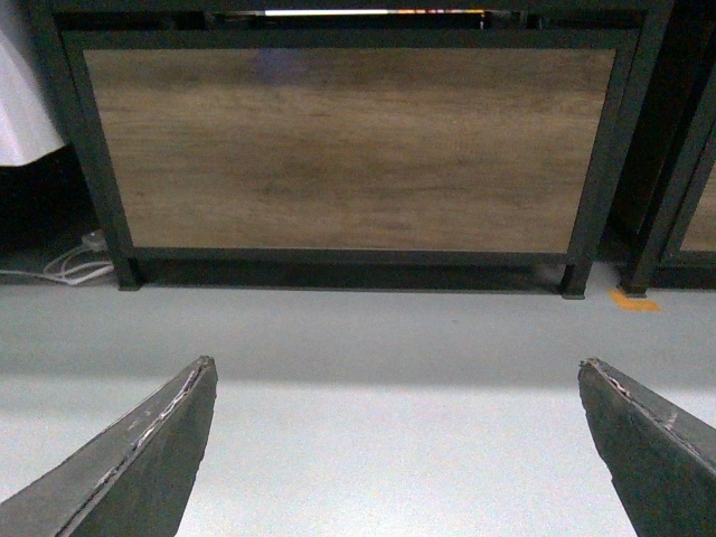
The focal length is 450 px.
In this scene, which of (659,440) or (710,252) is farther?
(710,252)

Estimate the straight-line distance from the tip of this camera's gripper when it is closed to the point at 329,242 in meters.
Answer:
0.873

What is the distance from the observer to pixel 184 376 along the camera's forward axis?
0.292 feet

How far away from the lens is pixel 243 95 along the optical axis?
2.653ft

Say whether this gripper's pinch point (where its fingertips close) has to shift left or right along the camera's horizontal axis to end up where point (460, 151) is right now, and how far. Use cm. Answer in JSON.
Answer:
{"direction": "right", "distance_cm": 18.7}

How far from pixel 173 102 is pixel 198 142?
0.081 meters

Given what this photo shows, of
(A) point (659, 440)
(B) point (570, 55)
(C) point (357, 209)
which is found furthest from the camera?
(C) point (357, 209)

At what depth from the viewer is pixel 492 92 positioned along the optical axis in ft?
2.585

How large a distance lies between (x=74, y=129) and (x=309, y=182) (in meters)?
0.467

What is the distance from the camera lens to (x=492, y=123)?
0.816 meters

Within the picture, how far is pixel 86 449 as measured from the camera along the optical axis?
0.071 meters

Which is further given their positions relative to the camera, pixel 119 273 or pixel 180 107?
pixel 119 273

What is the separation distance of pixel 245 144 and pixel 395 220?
13.14 inches

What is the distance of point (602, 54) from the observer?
29.59 inches

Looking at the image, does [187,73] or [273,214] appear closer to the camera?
[187,73]

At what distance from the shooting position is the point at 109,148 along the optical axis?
2.876ft

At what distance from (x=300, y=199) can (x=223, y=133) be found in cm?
19.3

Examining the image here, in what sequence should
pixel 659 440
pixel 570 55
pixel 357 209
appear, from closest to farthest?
pixel 659 440, pixel 570 55, pixel 357 209

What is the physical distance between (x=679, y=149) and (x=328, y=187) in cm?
68.6

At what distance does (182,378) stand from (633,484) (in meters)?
0.089

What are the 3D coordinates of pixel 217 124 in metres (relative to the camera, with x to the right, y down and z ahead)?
(-0.265, -0.282, 0.838)

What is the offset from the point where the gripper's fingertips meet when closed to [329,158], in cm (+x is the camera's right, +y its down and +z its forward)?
(-6.3, -24.7, 76.2)

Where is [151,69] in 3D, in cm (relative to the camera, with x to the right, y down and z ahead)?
(-37.1, -36.7, 79.5)

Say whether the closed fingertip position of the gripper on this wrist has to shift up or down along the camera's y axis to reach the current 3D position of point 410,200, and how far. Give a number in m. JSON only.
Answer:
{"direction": "up", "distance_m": 0.171}

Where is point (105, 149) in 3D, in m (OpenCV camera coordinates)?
(-0.501, -0.248, 0.878)

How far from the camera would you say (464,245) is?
956 mm

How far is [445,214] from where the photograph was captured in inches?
36.08
